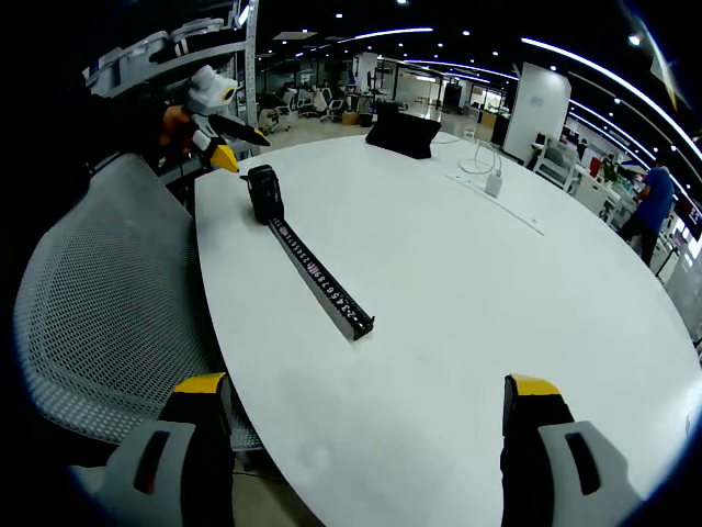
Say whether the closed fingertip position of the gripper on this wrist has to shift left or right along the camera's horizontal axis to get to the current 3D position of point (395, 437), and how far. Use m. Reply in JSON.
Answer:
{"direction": "right", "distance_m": 0.026}

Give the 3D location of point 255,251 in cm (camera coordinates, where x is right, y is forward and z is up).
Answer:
(-15.0, 31.0, 2.6)

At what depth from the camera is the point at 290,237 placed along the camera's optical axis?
319 millimetres

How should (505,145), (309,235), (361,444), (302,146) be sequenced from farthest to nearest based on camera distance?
(505,145) > (302,146) > (309,235) > (361,444)

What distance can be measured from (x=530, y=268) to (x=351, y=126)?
15.142 ft

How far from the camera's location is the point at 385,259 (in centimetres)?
30.6

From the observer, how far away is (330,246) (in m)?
0.320

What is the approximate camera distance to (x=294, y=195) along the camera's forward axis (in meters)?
0.425

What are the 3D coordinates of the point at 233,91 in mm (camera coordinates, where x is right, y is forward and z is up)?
(-204, 250, 287)

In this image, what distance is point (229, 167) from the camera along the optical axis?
261 millimetres

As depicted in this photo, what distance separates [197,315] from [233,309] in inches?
2.62

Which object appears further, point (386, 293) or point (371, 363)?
point (386, 293)

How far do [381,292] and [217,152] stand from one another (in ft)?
0.959

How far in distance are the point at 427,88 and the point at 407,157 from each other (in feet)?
19.783

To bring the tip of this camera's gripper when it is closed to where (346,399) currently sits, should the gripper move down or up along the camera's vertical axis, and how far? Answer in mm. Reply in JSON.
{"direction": "down", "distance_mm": 51}

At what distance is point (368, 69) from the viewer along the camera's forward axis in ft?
13.743

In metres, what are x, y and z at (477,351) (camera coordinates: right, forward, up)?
(0.124, 0.213, -0.086)

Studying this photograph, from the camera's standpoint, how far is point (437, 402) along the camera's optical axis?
17.8 centimetres

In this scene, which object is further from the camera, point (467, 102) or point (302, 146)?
point (467, 102)

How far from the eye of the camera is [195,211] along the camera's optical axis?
0.399 m

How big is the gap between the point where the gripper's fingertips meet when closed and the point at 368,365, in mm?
84

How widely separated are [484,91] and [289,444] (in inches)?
272.89

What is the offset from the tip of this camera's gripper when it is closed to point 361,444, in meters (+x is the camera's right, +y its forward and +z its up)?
(-0.003, 0.027, -0.081)

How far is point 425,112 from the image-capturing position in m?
4.722

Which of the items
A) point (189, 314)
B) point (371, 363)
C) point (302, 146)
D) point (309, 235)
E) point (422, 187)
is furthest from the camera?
point (302, 146)

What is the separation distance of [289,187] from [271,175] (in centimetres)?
13.2

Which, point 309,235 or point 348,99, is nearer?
point 309,235
